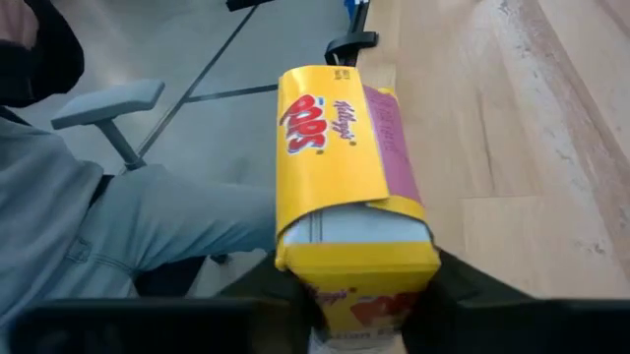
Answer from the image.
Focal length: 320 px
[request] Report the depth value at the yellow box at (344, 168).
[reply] approximately 79mm
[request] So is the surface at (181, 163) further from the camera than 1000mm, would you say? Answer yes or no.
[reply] yes
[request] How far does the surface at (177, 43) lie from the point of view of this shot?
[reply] approximately 3082mm
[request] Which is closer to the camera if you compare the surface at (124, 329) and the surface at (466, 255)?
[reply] the surface at (124, 329)
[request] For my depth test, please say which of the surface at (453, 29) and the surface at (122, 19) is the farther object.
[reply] the surface at (122, 19)
